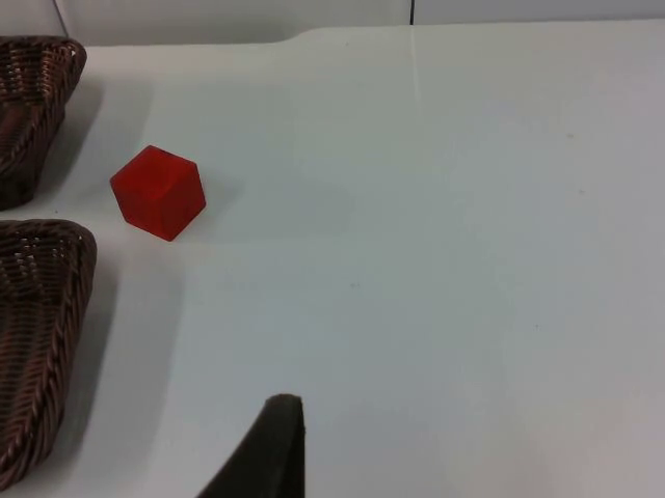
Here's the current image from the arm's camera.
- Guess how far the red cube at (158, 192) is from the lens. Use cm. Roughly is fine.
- 49 centimeters
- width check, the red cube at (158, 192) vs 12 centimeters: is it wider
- No
